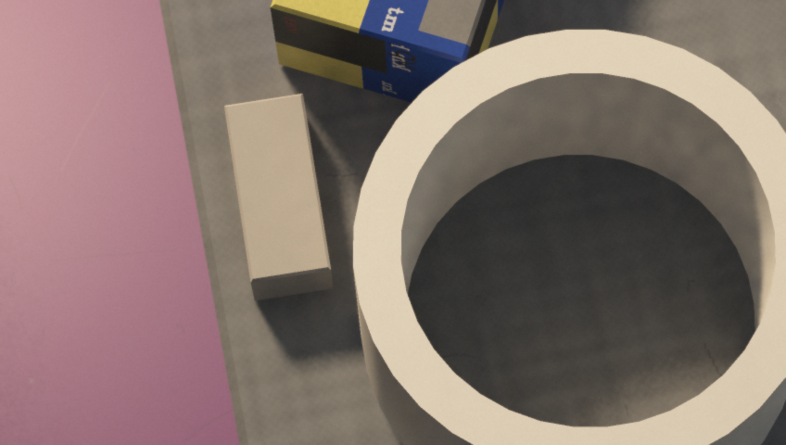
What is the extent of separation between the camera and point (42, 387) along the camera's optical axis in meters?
1.559

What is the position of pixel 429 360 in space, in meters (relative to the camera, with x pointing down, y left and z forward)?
(0.028, -0.007, 0.617)

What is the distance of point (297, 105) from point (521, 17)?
0.058 meters

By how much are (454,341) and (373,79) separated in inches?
2.41

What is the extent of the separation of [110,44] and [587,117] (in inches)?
38.64

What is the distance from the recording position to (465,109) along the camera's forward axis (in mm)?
634

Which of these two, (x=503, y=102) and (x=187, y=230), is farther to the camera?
(x=187, y=230)

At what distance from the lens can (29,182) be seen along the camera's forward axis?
1596mm

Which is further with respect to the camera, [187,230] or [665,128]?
[187,230]

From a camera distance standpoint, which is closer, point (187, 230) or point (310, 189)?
point (310, 189)

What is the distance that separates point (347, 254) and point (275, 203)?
22 millimetres

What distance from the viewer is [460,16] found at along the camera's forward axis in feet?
2.156

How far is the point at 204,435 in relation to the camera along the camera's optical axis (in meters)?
1.548

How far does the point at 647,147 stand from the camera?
66.9 centimetres

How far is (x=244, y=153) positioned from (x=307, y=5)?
1.41 inches

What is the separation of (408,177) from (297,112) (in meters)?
0.050

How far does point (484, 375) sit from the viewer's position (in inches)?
26.20

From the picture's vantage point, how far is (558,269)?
67.3 cm

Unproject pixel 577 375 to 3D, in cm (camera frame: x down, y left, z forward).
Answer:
(3.3, -4.0, 66.5)

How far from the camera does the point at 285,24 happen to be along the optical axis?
0.666m

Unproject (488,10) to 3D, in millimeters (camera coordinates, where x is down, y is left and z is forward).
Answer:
(-46, -21, 669)
